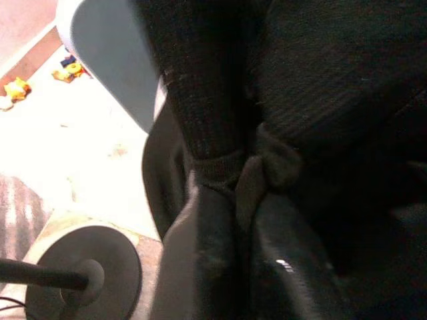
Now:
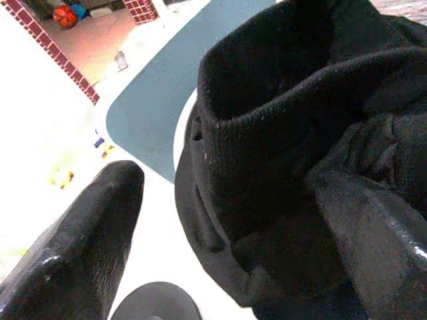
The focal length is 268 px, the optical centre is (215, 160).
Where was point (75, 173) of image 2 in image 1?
[32, 88]
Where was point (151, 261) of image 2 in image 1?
[101, 205]
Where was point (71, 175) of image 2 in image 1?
[28, 90]
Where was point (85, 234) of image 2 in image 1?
on the gripper
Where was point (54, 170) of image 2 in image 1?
[7, 78]
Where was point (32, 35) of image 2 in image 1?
out of view
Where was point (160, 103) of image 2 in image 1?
hidden
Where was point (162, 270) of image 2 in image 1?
[111, 217]
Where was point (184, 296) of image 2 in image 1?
[128, 248]
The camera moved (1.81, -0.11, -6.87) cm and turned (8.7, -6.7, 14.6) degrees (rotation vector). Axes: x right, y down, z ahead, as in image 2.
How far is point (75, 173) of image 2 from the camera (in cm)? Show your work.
Same point in image 1: (32, 88)
Lens distortion: small
Without the rotation = (32, 88) rotated by (-8.7, 6.7, -14.6) degrees = (71, 173)
Disparity in x = 71 - 75 = -4 px, too small to triangulate
Estimated depth ≈ 120.8 cm
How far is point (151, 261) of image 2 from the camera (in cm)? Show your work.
Same point in image 1: (101, 205)
Lens distortion: small
Without the rotation = (101, 205) rotated by (-8.7, 6.7, -14.6) degrees = (152, 269)
Disparity in y = 269 - 261 = 8 px, too small to triangulate
Estimated depth ≈ 88.1 cm
